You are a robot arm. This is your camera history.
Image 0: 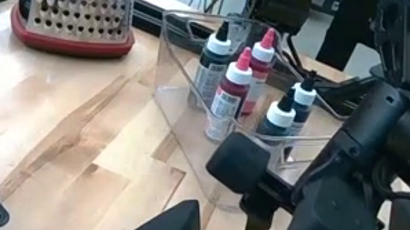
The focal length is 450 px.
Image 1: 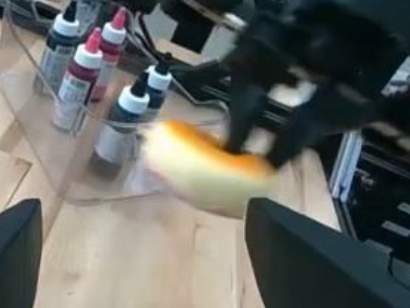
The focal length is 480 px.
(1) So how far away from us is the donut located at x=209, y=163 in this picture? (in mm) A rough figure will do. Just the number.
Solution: 252
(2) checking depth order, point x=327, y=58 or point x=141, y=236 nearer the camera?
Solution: point x=327, y=58
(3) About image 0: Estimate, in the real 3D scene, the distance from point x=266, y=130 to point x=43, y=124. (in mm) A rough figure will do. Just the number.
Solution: 233
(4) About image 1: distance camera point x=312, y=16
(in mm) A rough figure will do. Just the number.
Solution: 282
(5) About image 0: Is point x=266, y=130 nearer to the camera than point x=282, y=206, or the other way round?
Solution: point x=282, y=206
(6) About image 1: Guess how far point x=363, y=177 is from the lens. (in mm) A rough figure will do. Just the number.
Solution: 803
